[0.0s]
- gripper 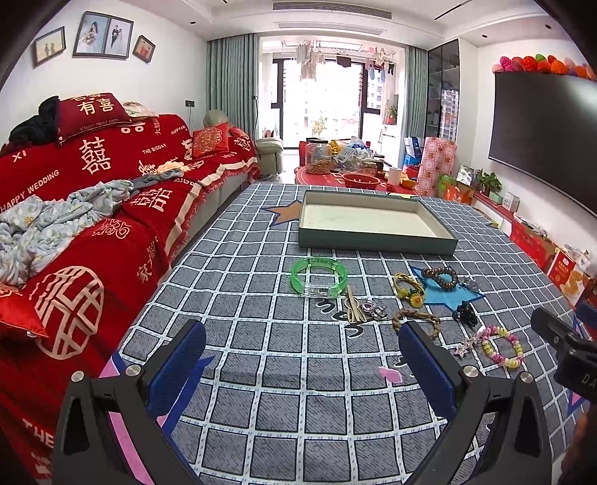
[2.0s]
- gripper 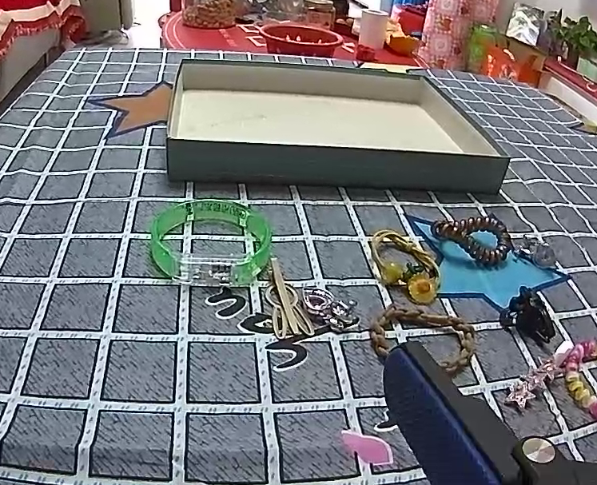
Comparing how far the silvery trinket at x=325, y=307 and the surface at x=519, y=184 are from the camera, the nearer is the silvery trinket at x=325, y=307.
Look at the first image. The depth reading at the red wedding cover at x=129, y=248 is 0.654 metres.
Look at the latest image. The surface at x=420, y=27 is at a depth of 2.776 metres.
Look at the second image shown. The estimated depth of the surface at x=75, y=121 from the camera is 0.430 metres.
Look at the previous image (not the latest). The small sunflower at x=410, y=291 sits 0.270 metres from the camera.
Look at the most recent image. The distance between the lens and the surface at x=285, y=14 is 1.328 metres.
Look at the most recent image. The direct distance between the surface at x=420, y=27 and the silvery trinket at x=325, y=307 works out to 2.931 metres.
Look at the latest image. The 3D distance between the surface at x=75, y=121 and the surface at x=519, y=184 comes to 0.435 metres.
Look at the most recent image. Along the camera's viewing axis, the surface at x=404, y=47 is 1.237 metres out.
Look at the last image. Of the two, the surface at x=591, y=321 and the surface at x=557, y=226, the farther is the surface at x=557, y=226.
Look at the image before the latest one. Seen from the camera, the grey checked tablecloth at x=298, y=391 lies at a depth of 0.175 metres.
